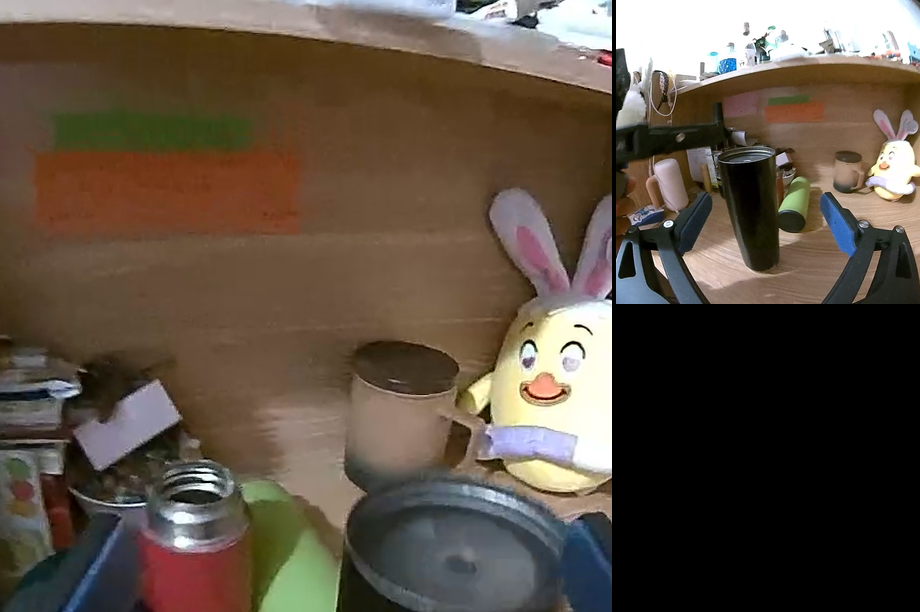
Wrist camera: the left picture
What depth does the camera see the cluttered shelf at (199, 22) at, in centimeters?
approximately 23.0 cm

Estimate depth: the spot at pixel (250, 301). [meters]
approximately 0.512 m

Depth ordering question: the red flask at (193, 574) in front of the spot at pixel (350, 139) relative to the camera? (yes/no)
yes

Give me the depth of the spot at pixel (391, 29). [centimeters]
approximately 25.4 cm

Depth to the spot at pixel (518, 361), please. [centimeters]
approximately 54.0 cm

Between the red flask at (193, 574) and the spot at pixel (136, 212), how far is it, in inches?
approximately 10.7 in

